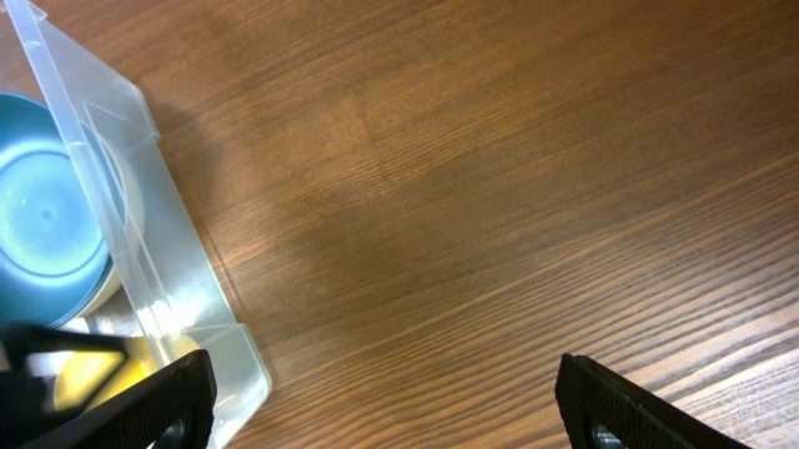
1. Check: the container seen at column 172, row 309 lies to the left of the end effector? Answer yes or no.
Yes
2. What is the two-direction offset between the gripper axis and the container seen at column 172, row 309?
Left 15.3 centimeters, down 9.6 centimeters
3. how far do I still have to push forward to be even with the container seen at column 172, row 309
15.2 centimeters
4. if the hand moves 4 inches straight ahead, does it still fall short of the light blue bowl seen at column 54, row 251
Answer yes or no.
Yes
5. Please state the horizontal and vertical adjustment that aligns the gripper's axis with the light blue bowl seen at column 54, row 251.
Left 32.0 centimeters, down 10.8 centimeters
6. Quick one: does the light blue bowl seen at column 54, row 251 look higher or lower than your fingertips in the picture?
Higher
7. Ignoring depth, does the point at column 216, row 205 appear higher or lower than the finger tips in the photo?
Higher
